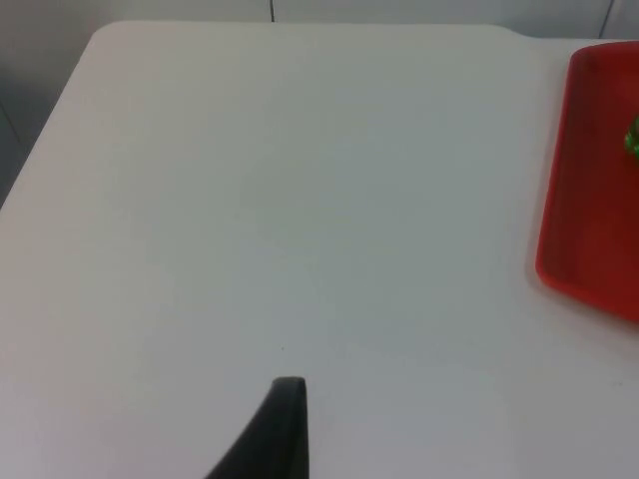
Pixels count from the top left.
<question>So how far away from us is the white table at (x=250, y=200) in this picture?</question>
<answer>around 54.6 centimeters</answer>
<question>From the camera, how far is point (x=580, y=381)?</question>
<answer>around 42.8 centimeters</answer>
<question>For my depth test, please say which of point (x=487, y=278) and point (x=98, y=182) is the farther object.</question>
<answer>point (x=98, y=182)</answer>
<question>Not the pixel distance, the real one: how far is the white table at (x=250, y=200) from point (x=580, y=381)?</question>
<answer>around 30.3 centimeters</answer>
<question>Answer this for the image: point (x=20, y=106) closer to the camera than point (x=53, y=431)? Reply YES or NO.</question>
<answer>NO</answer>
